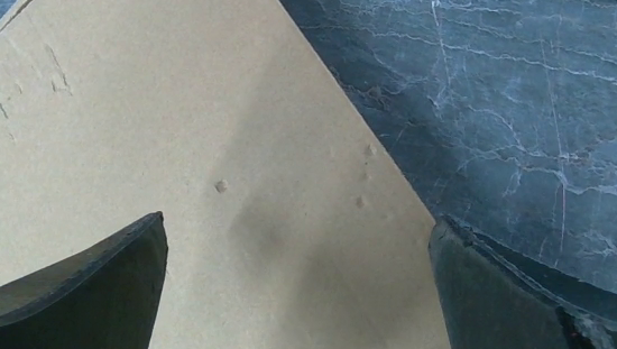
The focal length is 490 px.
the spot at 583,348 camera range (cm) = 7
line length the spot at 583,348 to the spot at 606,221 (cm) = 14
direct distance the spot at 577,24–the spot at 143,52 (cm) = 17
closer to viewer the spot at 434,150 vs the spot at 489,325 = spot at 489,325
